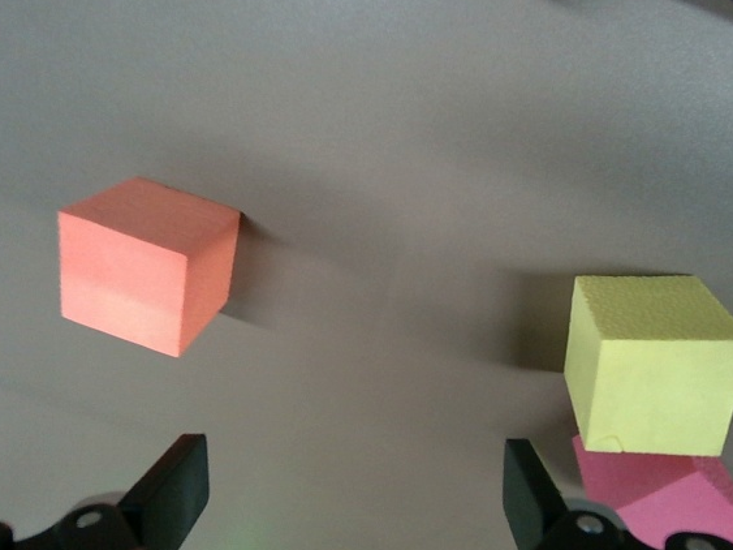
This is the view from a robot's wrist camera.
**distance from camera to the spot at column 220, row 25?**
approx. 23.6 centimetres

**Which is further into the scene, the spot at column 418, row 395 or the spot at column 219, row 145?**
the spot at column 418, row 395

**For the spot at column 406, row 353 and the spot at column 569, row 236, how much farther from the camera is the first?**
approx. 4.9 centimetres

